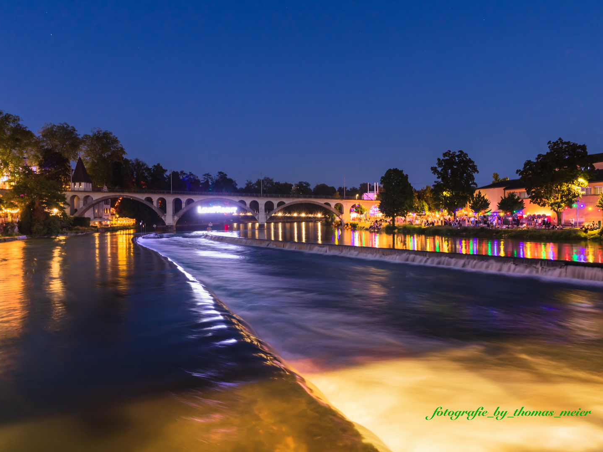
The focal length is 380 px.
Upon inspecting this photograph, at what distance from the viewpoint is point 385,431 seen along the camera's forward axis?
383 cm

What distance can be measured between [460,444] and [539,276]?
545 inches

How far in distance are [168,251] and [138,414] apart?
27.0 m

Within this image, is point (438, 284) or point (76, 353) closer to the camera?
point (76, 353)

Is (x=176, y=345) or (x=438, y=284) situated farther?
(x=438, y=284)

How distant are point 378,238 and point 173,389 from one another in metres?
46.6

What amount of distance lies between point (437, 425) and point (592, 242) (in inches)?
1376

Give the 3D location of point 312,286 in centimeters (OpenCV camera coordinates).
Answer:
(39, 218, 1354)

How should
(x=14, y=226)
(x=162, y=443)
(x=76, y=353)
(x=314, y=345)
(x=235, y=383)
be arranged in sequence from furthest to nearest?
1. (x=14, y=226)
2. (x=314, y=345)
3. (x=76, y=353)
4. (x=235, y=383)
5. (x=162, y=443)

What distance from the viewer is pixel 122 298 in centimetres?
1008

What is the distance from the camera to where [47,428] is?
3589mm

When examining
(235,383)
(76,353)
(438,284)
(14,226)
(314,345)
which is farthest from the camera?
(14,226)

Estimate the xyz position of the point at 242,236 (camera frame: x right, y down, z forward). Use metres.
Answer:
(-8.62, 1.51, 55.11)

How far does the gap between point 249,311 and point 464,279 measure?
364 inches

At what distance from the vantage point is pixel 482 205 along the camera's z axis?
6177 cm

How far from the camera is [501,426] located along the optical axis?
392 cm

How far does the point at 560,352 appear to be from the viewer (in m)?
6.49

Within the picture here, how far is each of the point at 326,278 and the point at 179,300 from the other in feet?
23.8

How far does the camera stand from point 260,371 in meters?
5.12

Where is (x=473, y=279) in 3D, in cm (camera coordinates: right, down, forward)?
(671, 209, 1490)

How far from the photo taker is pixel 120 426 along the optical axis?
12.0 feet

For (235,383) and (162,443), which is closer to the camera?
(162,443)

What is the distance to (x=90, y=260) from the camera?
2076 cm
